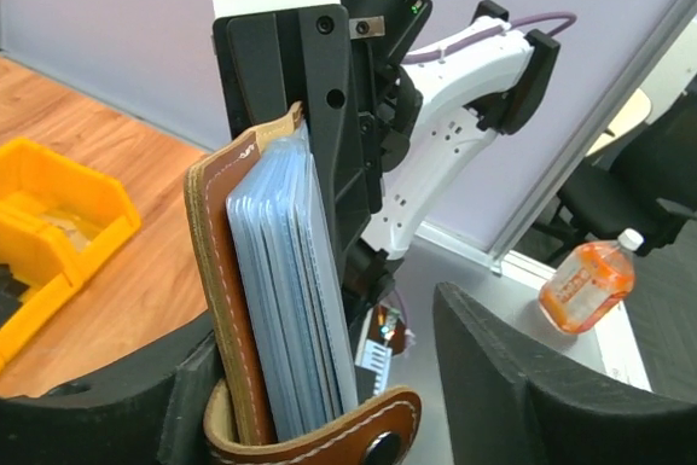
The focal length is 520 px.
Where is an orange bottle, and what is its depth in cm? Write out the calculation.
Pixel: (587, 282)
Edges: (552, 320), (640, 233)
Size in the image = √((640 - 552)² + (320 - 233)²) = 124 px
Real size ≈ 20.0 cm
Distance from the camera = focal length · real size / size in the image = 520 · 20.0 / 124 = 83.9 cm
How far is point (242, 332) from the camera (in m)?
0.09
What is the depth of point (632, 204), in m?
2.44
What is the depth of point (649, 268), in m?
3.09
